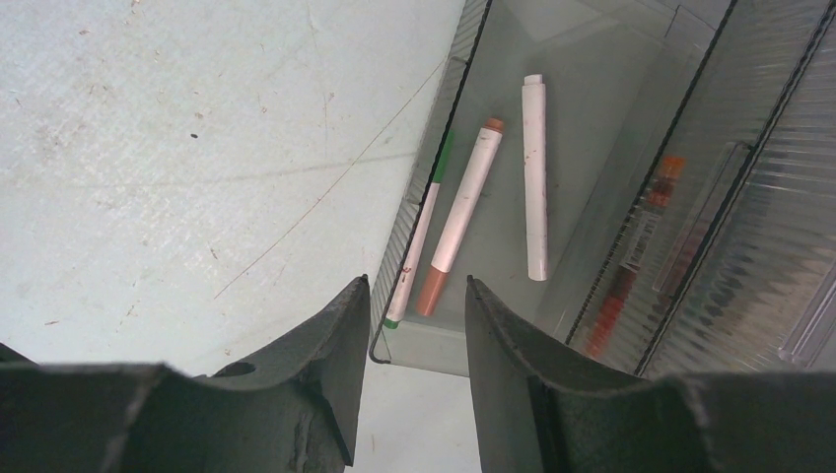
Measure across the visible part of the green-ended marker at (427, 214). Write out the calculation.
True size ≈ 12.3 cm
Edge pixels: (390, 328), (453, 135)
Apparent size = √((453 − 390)² + (328 − 135)²) = 203 px
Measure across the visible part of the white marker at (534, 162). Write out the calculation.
True size ≈ 12.2 cm
Edge pixels: (533, 75), (536, 280)
Apparent size = √((536 − 533)² + (280 − 75)²) = 205 px
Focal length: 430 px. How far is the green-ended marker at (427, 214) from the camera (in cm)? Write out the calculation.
Distance from the camera = focal length × true size ÷ apparent size = 430 × 12.3 ÷ 203 = 26.1 cm
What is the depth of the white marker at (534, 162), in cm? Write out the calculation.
Distance from the camera = focal length × true size ÷ apparent size = 430 × 12.2 ÷ 205 = 25.6 cm
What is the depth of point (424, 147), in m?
0.248
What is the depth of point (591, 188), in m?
0.275
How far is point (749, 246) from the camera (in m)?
0.153
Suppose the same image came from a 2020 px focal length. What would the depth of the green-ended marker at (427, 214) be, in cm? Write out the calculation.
Distance from the camera = focal length × true size ÷ apparent size = 2020 × 12.3 ÷ 203 = 122.4 cm
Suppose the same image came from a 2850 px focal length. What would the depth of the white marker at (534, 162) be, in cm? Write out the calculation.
Distance from the camera = focal length × true size ÷ apparent size = 2850 × 12.2 ÷ 205 = 169.6 cm
